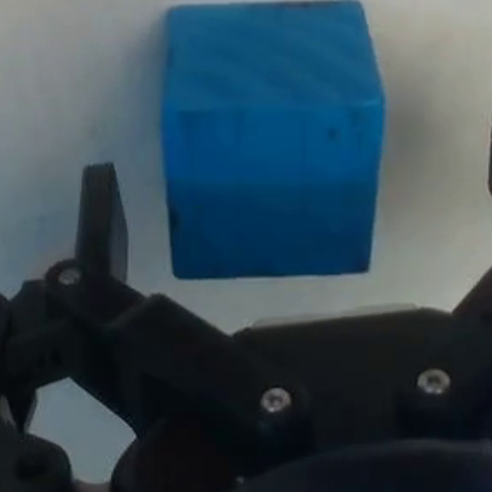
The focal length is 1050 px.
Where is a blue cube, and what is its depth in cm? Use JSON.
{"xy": [272, 136], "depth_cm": 23.5}
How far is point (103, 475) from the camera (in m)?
0.395
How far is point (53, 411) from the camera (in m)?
0.372
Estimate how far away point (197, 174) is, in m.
0.241
